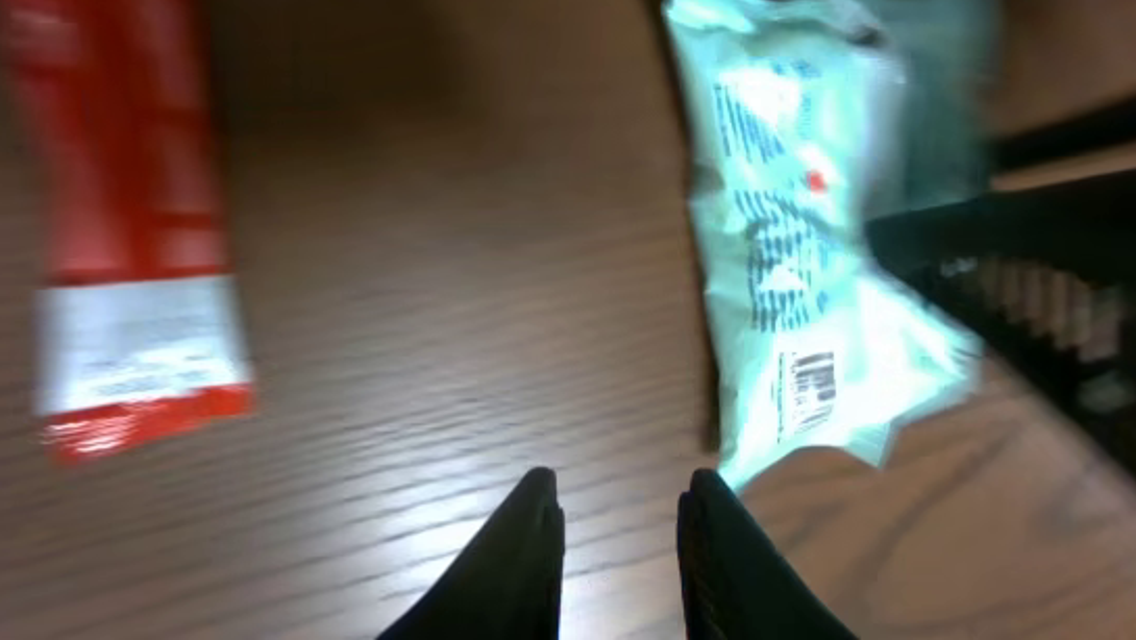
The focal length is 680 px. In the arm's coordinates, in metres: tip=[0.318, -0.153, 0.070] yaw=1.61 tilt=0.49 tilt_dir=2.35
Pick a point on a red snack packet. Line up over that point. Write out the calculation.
Red snack packet: at (144, 367)
Where the gripper would land: (493, 361)
Gap right in the image ≈ -0.071 m
Gap up in the image ≈ 0.007 m
Image right, in the arm's axes = (cos(yaw), sin(yaw)) = (cos(1.61), sin(1.61)) = (-0.039, 0.999)
Image up, in the arm's axes = (-sin(yaw), cos(yaw)) = (-0.999, -0.039)
Move = gap right × image right + gap up × image up = -0.071 × (-0.039, 0.999) + 0.007 × (-0.999, -0.039) = (-0.004, -0.071) m
Target = tip + move = (0.318, -0.153) + (-0.004, -0.071) = (0.314, -0.224) m
Length of the move = √((-0.004)² + (-0.071)²) = 0.071 m
Lined up already (within 0.02 m)? 0.071 ≥ 0.02, so no
